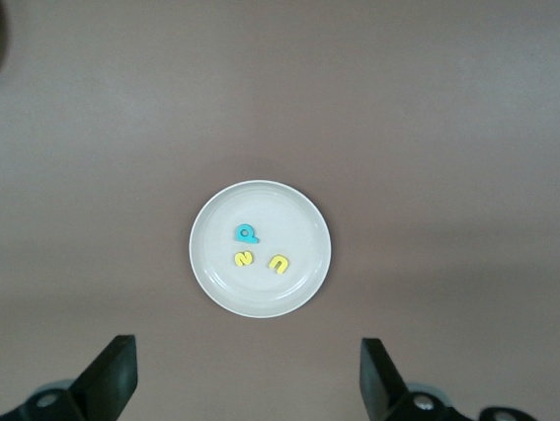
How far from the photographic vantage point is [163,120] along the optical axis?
1.757 feet

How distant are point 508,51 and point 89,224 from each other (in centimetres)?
63.6

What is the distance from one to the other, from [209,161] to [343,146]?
0.620 feet

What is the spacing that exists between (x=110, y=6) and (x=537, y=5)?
572 mm

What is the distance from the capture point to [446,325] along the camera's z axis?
56.7 cm

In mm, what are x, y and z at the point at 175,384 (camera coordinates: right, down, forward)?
(-164, 273, 596)

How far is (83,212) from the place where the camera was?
560 millimetres

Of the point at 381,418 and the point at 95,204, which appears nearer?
the point at 381,418

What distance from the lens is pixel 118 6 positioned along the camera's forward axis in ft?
1.689

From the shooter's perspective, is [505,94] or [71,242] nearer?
[505,94]

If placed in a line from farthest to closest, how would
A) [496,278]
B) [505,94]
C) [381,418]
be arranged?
[496,278] → [505,94] → [381,418]

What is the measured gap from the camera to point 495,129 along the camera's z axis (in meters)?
0.524

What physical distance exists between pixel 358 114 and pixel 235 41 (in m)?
0.195

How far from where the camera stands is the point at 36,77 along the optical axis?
1.747 feet

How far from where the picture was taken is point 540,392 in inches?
22.72

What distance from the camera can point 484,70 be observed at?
0.512m

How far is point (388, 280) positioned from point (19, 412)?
51.3 cm

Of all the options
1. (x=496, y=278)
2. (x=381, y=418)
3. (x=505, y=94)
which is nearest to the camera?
(x=381, y=418)

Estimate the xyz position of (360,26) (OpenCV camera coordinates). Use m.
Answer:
(0.109, -0.248, 0.509)

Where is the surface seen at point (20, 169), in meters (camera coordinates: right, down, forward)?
(-0.381, -0.060, 0.553)

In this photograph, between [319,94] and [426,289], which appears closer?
[319,94]

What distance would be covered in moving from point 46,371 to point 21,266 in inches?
6.82

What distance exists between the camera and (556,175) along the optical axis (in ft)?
1.739
